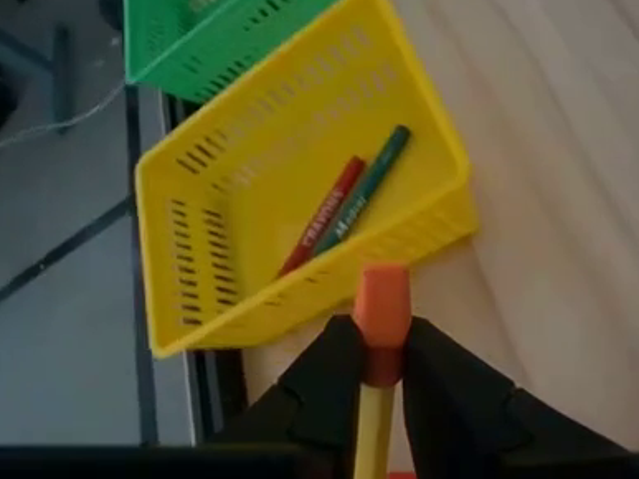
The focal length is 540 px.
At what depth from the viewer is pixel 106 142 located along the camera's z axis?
207.5 cm

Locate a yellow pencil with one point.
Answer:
[372, 398]

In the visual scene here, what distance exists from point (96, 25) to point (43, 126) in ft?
1.695

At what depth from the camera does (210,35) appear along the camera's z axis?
11.97 inches

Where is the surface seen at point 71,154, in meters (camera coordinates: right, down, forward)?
(-0.995, -0.341, 2.194)

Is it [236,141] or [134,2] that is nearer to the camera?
[236,141]

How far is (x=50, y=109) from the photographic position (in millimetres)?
2427

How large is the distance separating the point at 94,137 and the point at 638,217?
7.292 feet

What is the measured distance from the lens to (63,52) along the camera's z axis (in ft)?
8.403

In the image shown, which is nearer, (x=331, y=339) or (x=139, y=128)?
(x=331, y=339)

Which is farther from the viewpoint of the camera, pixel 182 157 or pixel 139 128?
pixel 139 128

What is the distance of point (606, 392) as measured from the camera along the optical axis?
177mm

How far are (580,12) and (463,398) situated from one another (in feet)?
0.733

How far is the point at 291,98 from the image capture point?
10.60 inches

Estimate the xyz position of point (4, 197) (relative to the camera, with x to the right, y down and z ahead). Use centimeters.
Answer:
(-138.8, -18.4, 240.4)

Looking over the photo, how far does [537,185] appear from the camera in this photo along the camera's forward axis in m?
0.217

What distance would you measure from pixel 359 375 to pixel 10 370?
2.175 m

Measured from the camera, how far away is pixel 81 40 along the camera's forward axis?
2500mm
